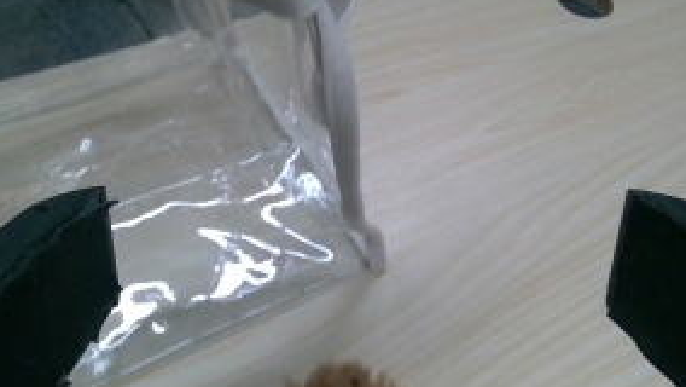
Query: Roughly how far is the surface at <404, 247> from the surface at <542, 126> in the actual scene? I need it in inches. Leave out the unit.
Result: 5.7
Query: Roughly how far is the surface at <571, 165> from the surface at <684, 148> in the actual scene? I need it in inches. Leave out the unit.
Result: 3.6
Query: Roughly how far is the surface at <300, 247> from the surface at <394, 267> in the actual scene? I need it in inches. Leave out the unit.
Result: 2.2
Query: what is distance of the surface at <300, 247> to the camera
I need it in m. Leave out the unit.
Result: 0.309
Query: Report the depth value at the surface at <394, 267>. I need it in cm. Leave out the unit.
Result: 30.8
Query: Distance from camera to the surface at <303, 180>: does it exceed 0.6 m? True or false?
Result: false
